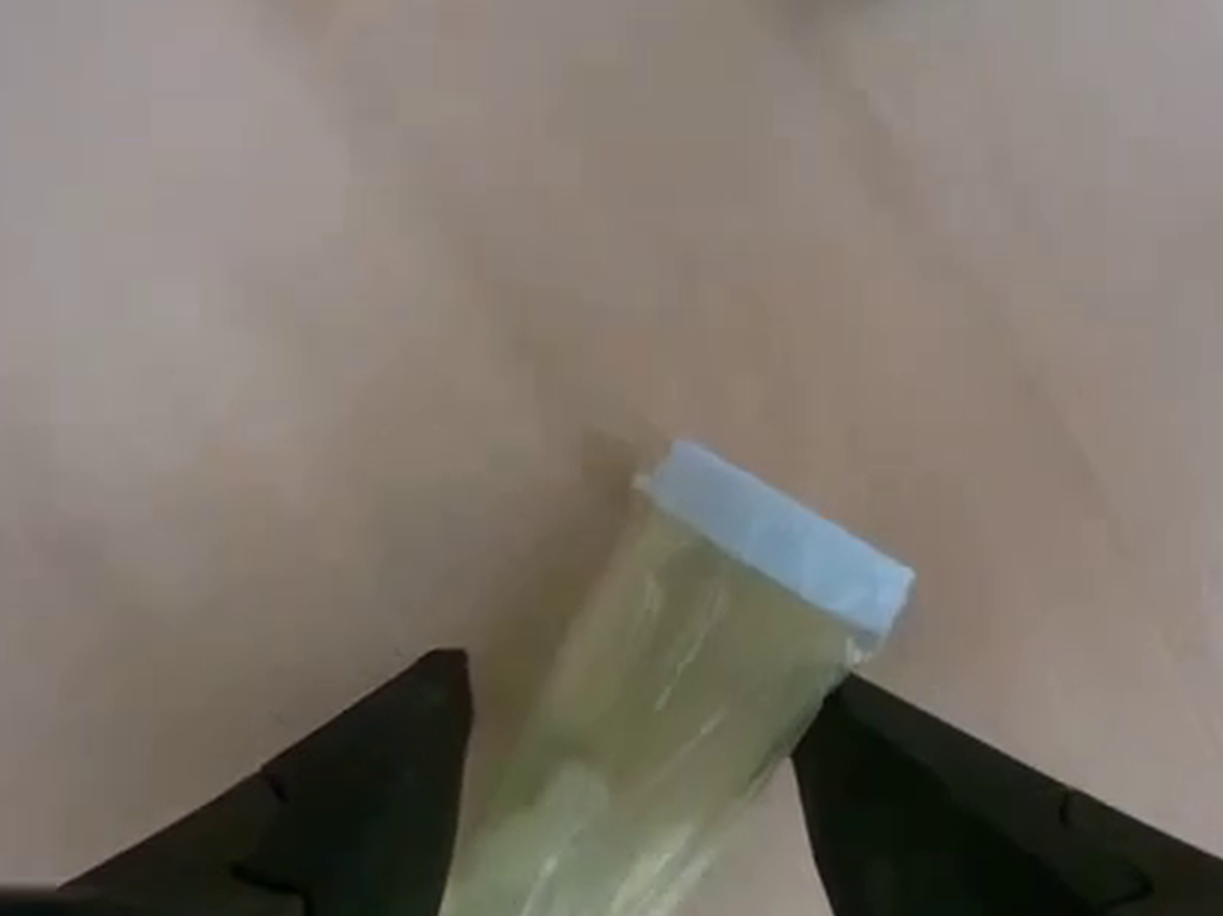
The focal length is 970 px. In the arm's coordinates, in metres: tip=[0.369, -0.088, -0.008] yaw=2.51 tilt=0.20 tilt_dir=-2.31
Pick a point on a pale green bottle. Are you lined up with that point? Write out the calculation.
Pale green bottle: at (699, 711)
Where the gripper would land: (631, 709)
Gap right in the image: about 0.005 m
Gap up in the image: about 0.003 m
Image right, in the arm's axes = (cos(yaw), sin(yaw)) = (cos(2.51), sin(2.51)) = (-0.807, 0.590)
Image up, in the arm's axes = (-sin(yaw), cos(yaw)) = (-0.590, -0.807)
Move = gap right * image right + gap up * image up = 0.005 * (-0.807, 0.590) + 0.003 * (-0.590, -0.807) = (-0.006, 0.001) m
Target = tip + move = (0.369, -0.088) + (-0.006, 0.001) = (0.363, -0.087) m
Distance to move = sqrt((-0.006)^2 + 0.001^2) = 0.006 m
Lined up (within 0.02 m)? 0.006 < 0.02, so yes
